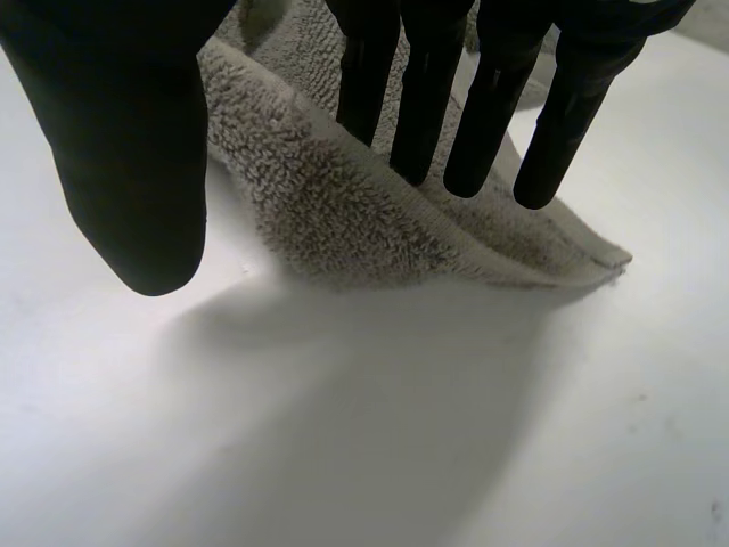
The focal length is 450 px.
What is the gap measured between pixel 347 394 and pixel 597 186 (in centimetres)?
18.6

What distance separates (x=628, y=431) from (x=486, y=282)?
0.068 meters

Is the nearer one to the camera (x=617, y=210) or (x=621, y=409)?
(x=621, y=409)

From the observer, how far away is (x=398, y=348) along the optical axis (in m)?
0.151

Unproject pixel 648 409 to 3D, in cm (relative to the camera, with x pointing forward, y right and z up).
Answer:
(14.6, 9.5, -4.6)

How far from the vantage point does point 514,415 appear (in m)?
0.137

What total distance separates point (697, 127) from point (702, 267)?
18.4cm

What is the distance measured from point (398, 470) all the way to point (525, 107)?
9.82 inches

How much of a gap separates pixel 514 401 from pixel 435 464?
3.4cm

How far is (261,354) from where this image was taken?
0.146 m

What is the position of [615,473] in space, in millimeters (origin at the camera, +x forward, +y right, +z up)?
(129, 74, -59)

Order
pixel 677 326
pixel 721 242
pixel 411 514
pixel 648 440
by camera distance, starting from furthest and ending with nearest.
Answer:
1. pixel 721 242
2. pixel 677 326
3. pixel 648 440
4. pixel 411 514

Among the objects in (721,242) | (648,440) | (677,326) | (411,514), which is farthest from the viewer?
(721,242)

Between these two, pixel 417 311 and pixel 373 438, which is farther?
pixel 417 311

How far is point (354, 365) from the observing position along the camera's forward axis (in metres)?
0.146

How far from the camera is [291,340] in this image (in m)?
0.151

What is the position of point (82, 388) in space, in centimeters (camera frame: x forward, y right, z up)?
(13.6, -8.5, -3.6)

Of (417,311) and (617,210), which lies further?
(617,210)

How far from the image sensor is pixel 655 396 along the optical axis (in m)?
0.151

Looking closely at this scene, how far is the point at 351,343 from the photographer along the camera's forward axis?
0.496ft

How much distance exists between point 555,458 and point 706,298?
0.389ft

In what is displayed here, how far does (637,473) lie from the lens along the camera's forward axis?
0.426 ft

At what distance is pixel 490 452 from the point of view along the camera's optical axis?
12.8 centimetres
